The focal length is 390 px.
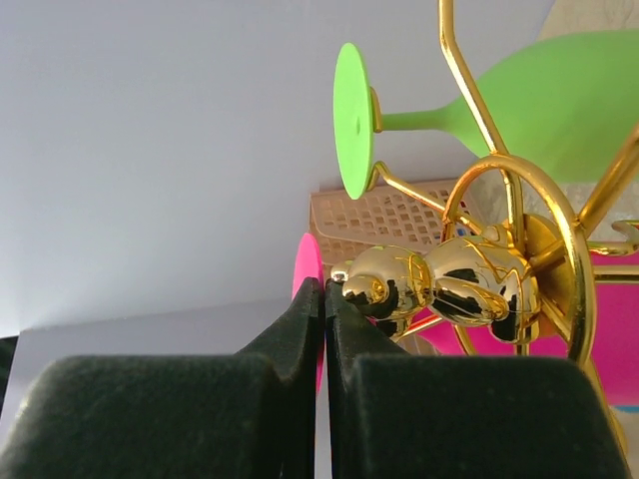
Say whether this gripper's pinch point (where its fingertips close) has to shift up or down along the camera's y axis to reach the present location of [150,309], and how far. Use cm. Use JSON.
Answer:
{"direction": "down", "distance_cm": 13.2}

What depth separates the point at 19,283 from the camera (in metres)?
0.721

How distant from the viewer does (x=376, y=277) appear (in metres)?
0.104

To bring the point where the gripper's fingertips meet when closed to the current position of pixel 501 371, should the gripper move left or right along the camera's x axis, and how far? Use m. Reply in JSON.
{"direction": "right", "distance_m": 0.016}

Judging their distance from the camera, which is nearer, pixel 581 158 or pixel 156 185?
pixel 581 158

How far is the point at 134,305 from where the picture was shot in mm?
864

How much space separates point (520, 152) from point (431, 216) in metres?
0.450

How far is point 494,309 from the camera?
10.1cm

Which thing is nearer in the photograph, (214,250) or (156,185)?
(156,185)

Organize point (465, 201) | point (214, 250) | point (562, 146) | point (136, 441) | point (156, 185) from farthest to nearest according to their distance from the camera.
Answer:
point (214, 250) > point (465, 201) > point (156, 185) > point (562, 146) > point (136, 441)

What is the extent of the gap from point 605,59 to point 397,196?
1.525 ft

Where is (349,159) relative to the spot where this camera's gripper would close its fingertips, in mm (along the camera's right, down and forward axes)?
(13, -59, 51)

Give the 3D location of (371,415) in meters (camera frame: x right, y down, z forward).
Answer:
(0.004, 0.014, 0.032)

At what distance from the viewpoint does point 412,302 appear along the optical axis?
10.4 cm

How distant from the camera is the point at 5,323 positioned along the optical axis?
826 mm

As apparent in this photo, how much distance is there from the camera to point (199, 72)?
1.484 ft

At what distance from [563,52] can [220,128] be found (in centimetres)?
42.2

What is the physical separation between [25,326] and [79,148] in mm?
574

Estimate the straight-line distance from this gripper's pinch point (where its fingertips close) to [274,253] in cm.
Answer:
64.7

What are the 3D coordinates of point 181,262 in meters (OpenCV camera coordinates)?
(-0.281, 0.035, 0.759)

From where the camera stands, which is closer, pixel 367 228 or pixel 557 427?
pixel 557 427

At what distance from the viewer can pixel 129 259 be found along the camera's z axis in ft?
2.366

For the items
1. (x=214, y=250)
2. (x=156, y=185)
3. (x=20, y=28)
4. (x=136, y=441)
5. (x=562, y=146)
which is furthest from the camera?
(x=214, y=250)

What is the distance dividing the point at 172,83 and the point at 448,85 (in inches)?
13.89

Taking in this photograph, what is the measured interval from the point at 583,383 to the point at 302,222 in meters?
0.690

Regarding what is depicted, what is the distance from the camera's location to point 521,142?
0.192 metres

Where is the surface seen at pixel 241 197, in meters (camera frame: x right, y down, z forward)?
(-0.138, -0.078, 0.637)
